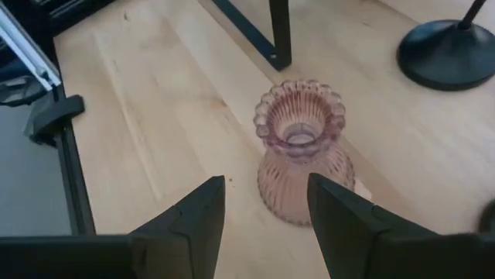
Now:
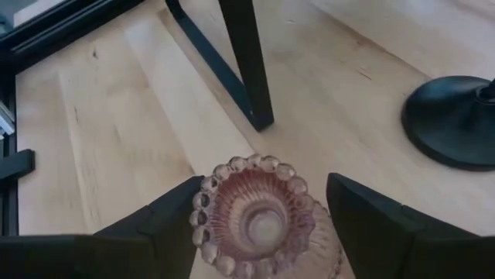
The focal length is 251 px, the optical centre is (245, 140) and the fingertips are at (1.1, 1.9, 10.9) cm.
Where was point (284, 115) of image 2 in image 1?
[300, 58]
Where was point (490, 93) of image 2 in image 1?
[466, 25]
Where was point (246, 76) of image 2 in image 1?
[275, 25]
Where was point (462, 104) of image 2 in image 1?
[444, 37]
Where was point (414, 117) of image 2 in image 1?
[405, 54]
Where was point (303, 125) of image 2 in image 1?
[316, 65]
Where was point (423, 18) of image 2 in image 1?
out of view
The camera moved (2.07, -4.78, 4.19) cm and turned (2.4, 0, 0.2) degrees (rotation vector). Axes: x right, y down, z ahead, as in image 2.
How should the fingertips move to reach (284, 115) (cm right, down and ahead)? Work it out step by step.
Match in image 1: (300, 58)
Lens distortion: small
With the camera's turn undone = (300, 58) rotated by (-2.4, 0, -0.2) degrees = (299, 69)
Shift in y = 69 - 115 = -46 px
Pixels from centre = 69 - 140 = -71 px
Depth = (focal length * move down - pixels from centre * move ahead) / shift = (251 * (-4.78) - (-71) * 4.19) / (-46) = (-1199.78 - (-297.49)) / (-46) = -902.29 / (-46) = 19.6 cm
Right of the camera = (x - centre x) * depth / focal length = (284 - 245) * 19.6 / 251 = 3.0 cm
Down from the camera = (y - centre y) * depth / focal length = (115 - 140) * 19.6 / 251 = -2.0 cm
From the fingertips = (right, down, depth) - fingertips = (3.0, -2.0, 19.6) - (1.1, 1.9, 10.9) = (1.9, -3.9, 8.7) cm
Between the fingers? no
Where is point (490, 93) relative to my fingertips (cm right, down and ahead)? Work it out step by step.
Match in image 1: (466, 25)
Lens distortion: small
With the camera's turn undone = (466, 25) rotated by (-2.4, 0, -0.2) degrees = (462, 37)
Shift in y = 37 - 93 = -56 px
Pixels from centre = 37 - 140 = -103 px
Depth = (focal length * move down - pixels from centre * move ahead) / shift = (251 * (-4.78) - (-103) * 4.19) / (-56) = (-1199.78 - (-431.57)) / (-56) = -768.21 / (-56) = 13.7 cm
Right of the camera ≈ 13.6 cm
Down from the camera ≈ -2.6 cm
From the fingertips = (right, down, depth) - fingertips = (13.6, -2.6, 13.7) - (1.1, 1.9, 10.9) = (12.5, -4.5, 2.8) cm
Between the fingers? no
